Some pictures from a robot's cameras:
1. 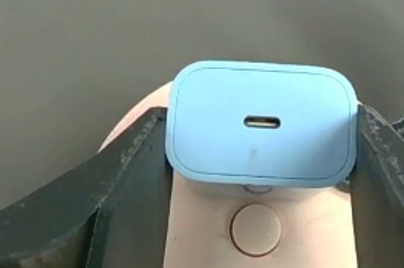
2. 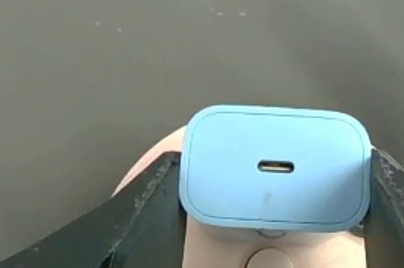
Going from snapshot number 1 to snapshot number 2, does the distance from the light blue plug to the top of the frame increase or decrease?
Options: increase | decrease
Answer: increase
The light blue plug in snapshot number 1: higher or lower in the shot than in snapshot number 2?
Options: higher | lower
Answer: higher
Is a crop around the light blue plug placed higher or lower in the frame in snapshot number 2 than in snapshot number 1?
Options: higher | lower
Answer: lower
